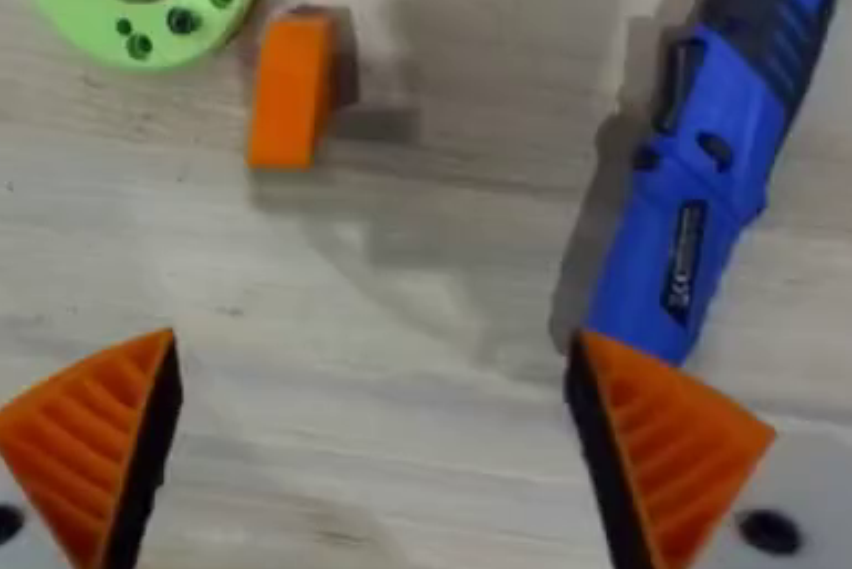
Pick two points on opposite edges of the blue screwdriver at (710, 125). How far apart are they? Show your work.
Physical size ≈ 4.6 cm
Edges: (660, 107), (778, 151)
Size in the image = √((778 − 660)² + (151 − 107)²) = 126 px
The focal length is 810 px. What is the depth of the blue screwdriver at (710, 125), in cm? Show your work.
Depth = focal length × physical size / size in the image = 810 × 4.6 / 126 = 29.6 cm
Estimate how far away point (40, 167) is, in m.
0.354
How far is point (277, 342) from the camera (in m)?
0.386
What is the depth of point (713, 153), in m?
0.297
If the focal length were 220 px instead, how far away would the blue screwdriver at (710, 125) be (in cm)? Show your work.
Depth = focal length × physical size / size in the image = 220 × 4.6 / 126 = 8.0 cm
